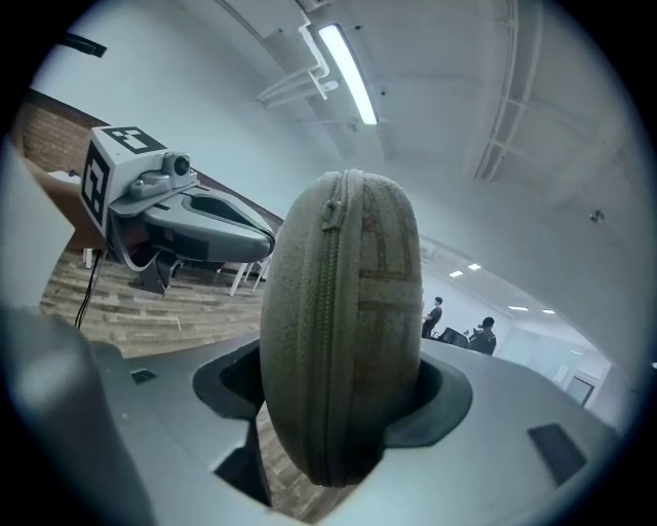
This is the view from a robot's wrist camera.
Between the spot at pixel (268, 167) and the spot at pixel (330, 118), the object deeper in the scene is the spot at pixel (268, 167).
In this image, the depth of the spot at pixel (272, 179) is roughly 2.62 m.
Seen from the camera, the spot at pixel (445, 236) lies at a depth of 2.00 m.
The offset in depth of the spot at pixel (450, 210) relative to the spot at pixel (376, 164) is -0.69 m.
